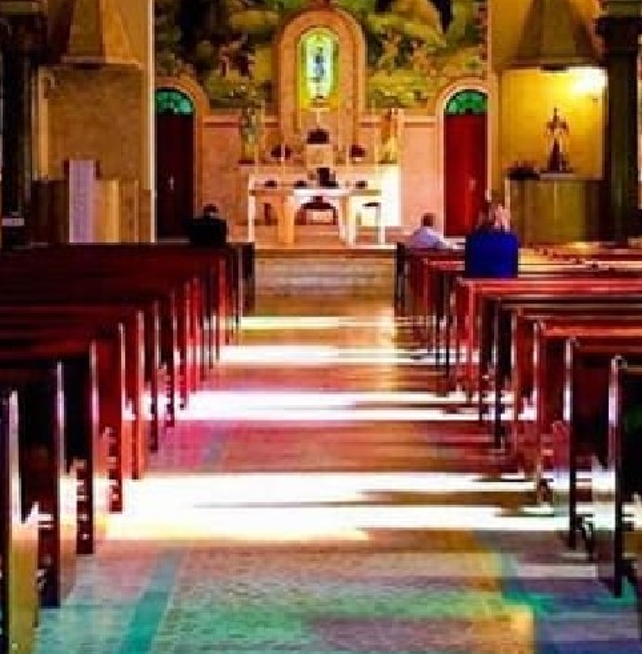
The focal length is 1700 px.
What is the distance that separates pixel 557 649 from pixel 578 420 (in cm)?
179

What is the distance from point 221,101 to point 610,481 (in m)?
29.2

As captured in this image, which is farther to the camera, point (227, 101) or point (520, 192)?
point (227, 101)

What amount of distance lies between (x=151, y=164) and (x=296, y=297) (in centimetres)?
299

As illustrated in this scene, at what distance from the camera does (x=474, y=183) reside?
36087 millimetres

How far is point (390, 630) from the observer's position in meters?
6.26

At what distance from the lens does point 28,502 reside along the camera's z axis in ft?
21.1

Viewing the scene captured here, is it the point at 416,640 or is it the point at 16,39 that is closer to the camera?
the point at 416,640

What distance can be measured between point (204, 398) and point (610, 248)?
337 inches

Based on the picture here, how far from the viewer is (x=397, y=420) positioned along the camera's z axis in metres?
11.7

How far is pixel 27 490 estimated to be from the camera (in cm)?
669

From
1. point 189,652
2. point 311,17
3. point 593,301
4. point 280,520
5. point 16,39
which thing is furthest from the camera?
point 311,17

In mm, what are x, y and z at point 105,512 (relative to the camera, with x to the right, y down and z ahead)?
(-1033, 884, 8240)

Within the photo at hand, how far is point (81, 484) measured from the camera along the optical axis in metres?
7.60

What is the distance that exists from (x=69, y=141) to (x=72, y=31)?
5.71 feet

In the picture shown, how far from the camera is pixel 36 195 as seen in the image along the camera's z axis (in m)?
23.8

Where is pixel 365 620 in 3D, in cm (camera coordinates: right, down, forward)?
(17, 109, 641)

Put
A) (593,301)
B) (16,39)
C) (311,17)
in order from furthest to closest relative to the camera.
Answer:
1. (311,17)
2. (16,39)
3. (593,301)

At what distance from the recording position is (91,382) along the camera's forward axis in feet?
24.4

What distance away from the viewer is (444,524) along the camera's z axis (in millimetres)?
8194

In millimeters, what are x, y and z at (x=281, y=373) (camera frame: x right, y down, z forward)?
(-341, 399, 14807)

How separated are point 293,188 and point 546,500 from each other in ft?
79.0

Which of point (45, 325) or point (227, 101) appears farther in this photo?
point (227, 101)
